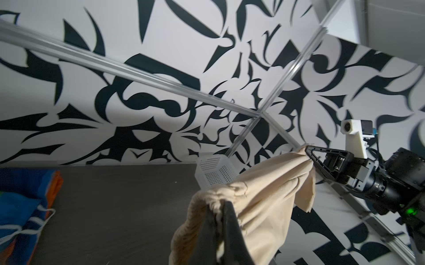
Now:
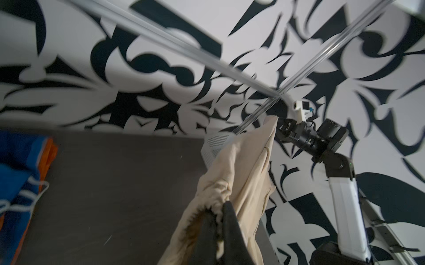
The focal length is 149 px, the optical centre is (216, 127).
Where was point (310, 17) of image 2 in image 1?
[265, 52]
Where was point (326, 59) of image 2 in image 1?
[290, 79]
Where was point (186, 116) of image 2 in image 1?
[177, 143]
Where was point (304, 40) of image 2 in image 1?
[266, 69]
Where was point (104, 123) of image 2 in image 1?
[103, 158]
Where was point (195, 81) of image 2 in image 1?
[182, 111]
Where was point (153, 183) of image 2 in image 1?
[149, 209]
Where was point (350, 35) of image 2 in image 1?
[304, 59]
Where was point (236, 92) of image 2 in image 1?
[220, 116]
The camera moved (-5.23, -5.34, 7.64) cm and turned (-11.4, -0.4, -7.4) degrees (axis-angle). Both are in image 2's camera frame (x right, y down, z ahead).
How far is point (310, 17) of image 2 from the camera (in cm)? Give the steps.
Match in image 1: (265, 52)
Lens distortion: small, but non-square pixels can throw off triangulation
Depth by eye ≈ 49.7 cm
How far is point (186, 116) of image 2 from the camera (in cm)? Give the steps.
Match in image 1: (177, 143)
Lens distortion: small
Without the rotation = (177, 143) rotated by (11.4, 0.4, 7.4) degrees = (178, 108)
Disparity in x = 178 - 186 = -8 px, too small to triangulate
Depth by eye ≈ 72.2 cm
